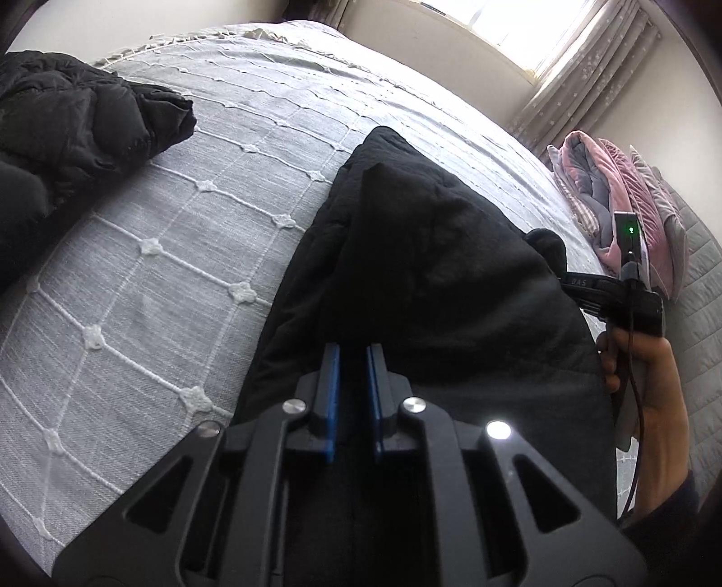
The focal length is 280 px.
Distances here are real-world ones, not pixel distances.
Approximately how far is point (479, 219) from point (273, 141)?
0.22 m

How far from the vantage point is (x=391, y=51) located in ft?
5.15

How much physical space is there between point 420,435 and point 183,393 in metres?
0.12

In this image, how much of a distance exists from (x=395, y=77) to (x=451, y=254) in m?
0.79

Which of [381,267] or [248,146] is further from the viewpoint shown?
[248,146]

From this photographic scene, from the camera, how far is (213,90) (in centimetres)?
27.5

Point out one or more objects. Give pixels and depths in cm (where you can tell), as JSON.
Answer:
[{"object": "curtains", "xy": [582, 68]}, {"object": "grey bedspread", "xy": [158, 253], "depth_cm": 15.1}]

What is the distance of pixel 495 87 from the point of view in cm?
156.6

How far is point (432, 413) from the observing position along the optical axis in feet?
0.23

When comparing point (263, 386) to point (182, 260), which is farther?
point (182, 260)

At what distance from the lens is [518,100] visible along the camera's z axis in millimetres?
1567

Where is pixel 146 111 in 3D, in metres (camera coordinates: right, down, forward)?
(-0.146, -0.123, 0.129)

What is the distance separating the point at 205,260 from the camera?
0.16 meters

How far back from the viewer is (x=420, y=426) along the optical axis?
6.7cm

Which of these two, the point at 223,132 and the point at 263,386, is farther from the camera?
the point at 223,132

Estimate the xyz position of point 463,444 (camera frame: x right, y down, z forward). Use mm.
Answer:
(32, 45, 63)

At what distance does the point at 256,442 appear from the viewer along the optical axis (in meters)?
0.06

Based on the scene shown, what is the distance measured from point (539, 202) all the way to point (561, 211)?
222mm
